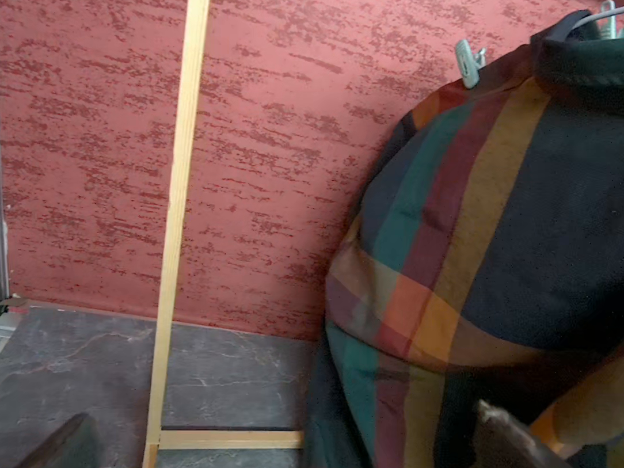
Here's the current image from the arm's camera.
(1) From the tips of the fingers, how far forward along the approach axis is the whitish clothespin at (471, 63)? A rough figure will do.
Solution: Roughly 0.33 metres.
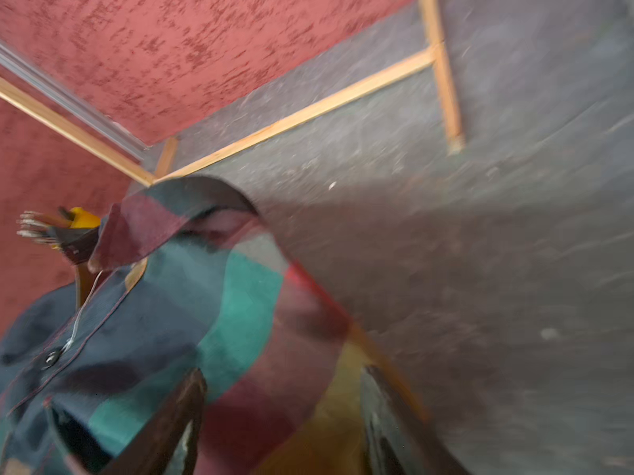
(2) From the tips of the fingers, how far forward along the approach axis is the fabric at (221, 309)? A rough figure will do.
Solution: Roughly 0.06 metres.
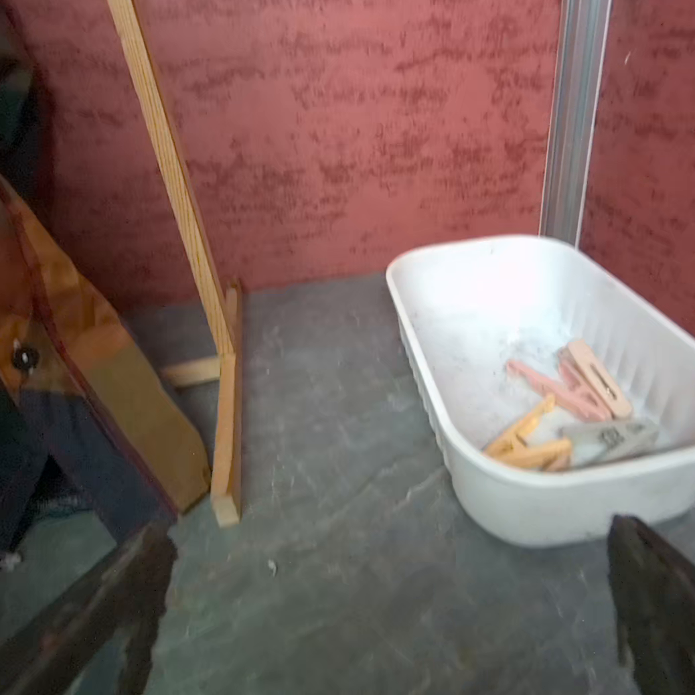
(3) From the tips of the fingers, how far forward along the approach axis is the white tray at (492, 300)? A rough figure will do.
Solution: Roughly 0.32 metres.
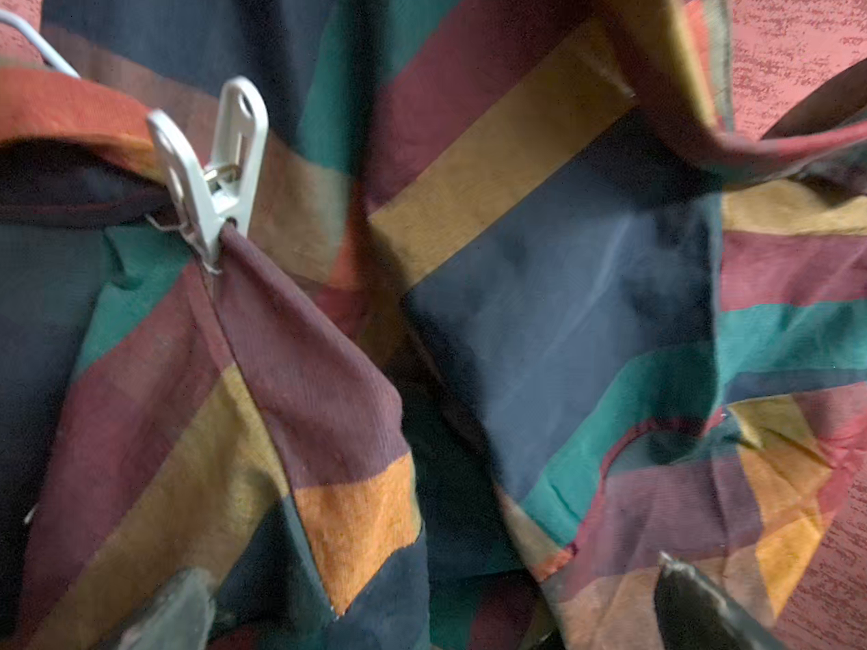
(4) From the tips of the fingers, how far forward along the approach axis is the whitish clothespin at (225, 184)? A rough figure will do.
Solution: Roughly 0.07 metres.
